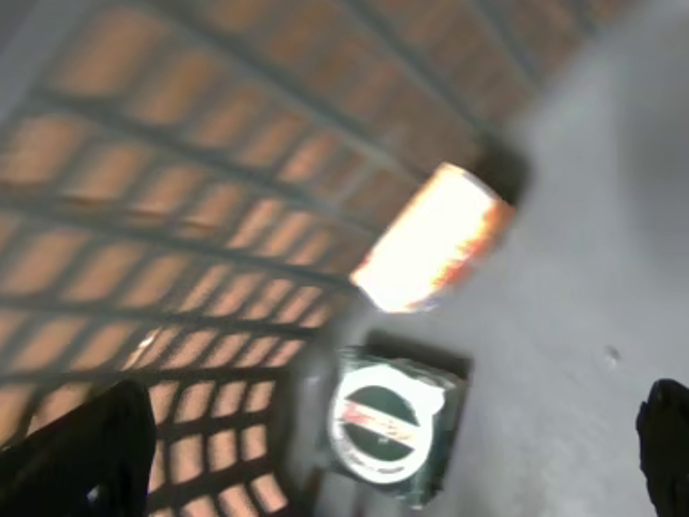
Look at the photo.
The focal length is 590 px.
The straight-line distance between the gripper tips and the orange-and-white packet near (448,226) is 18.0 centimeters.
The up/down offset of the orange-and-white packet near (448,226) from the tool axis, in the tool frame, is 5.4 centimeters down.
